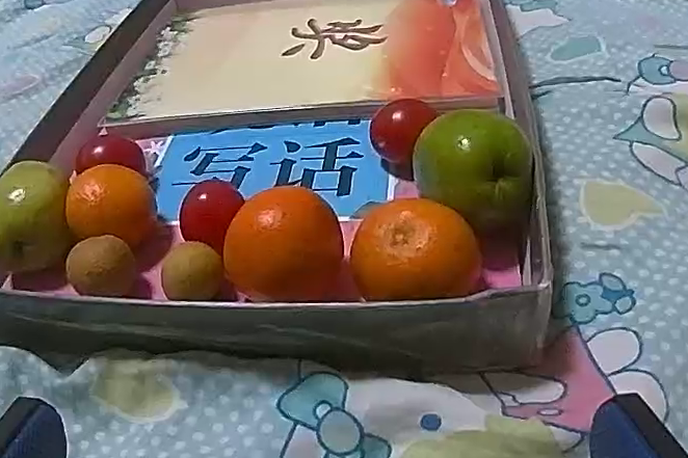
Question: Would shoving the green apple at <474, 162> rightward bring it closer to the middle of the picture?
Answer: no

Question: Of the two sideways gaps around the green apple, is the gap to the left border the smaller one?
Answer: no

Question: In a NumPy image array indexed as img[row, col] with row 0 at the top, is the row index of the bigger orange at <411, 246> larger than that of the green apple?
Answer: yes

